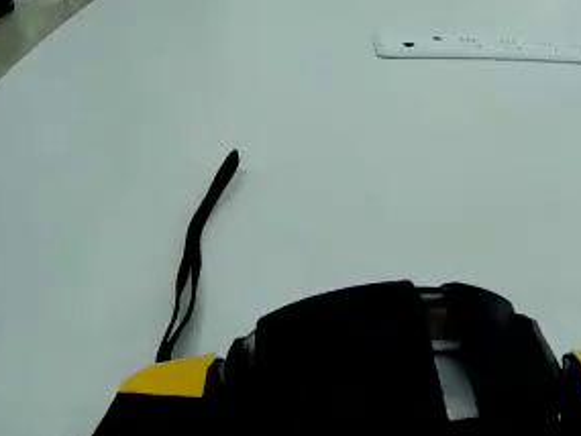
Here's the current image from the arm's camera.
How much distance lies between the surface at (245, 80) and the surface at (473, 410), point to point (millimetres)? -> Close to 303 mm.
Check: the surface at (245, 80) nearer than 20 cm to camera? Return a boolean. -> false
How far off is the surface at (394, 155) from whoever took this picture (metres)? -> It's about 0.240 m away.
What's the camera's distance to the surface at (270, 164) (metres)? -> The depth is 0.245 m.
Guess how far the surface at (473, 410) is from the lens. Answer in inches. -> I'd say 2.7 in.
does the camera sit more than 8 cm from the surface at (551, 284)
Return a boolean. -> true
